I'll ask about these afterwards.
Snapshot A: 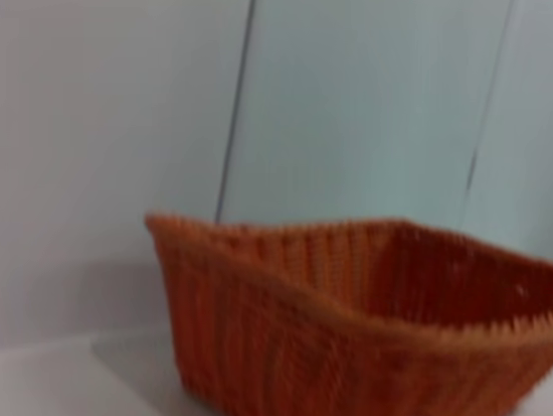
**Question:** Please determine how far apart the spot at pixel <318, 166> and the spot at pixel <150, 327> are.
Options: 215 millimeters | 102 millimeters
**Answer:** 215 millimeters

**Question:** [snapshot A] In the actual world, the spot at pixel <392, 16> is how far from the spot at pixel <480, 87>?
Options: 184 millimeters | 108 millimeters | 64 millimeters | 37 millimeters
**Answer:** 184 millimeters

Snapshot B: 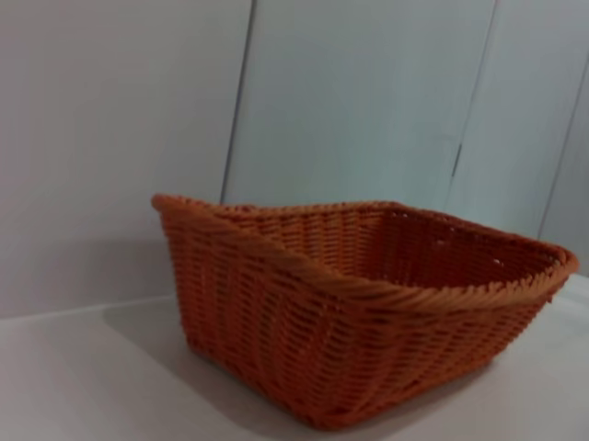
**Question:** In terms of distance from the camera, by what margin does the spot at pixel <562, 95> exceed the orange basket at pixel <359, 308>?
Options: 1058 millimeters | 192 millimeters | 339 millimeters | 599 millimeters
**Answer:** 599 millimeters

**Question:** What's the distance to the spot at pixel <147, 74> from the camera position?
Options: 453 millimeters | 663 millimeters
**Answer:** 453 millimeters

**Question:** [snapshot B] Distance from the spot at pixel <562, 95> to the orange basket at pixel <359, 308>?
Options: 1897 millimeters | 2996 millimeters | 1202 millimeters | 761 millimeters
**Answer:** 761 millimeters

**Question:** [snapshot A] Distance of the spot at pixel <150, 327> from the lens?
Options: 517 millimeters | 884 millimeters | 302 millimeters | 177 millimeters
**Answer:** 517 millimeters

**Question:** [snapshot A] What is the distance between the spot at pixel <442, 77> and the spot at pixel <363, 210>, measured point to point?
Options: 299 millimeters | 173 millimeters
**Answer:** 173 millimeters

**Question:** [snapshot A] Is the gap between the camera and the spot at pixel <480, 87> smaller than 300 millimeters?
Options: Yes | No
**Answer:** No

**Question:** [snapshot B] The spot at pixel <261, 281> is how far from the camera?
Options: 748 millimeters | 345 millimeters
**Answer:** 345 millimeters

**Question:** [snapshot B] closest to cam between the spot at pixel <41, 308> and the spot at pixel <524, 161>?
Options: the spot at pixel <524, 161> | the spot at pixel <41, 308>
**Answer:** the spot at pixel <41, 308>

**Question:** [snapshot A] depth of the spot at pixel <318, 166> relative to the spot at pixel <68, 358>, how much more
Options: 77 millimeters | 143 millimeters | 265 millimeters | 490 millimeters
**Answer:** 143 millimeters

